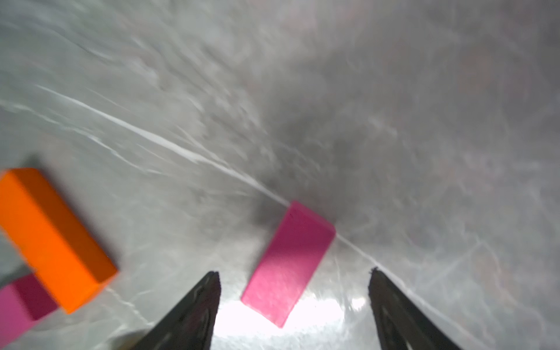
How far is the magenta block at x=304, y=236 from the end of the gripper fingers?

2.3 cm

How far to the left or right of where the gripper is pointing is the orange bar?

left by 13.4 cm

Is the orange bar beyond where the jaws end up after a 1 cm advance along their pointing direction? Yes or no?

yes

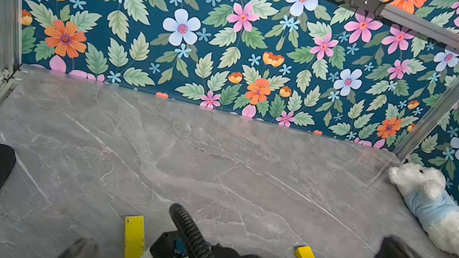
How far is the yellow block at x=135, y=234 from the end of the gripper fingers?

42.6 cm

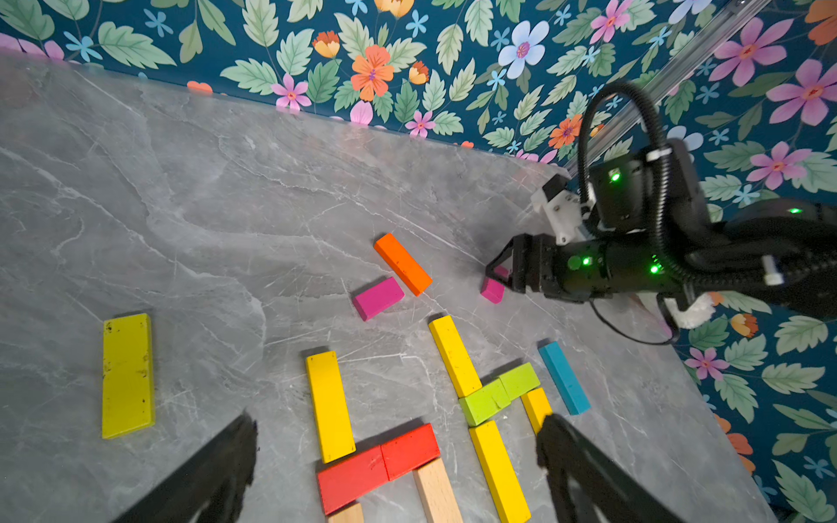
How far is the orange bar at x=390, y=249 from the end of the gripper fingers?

31.6 cm

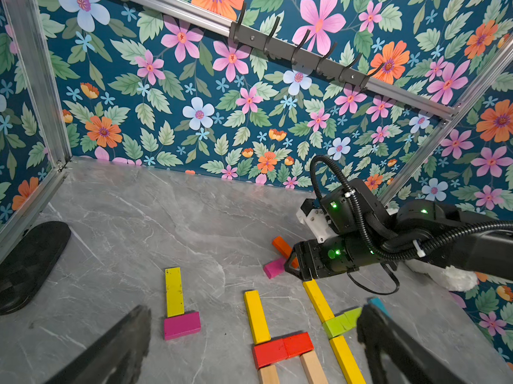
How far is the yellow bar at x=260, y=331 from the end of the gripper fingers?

36.6 cm

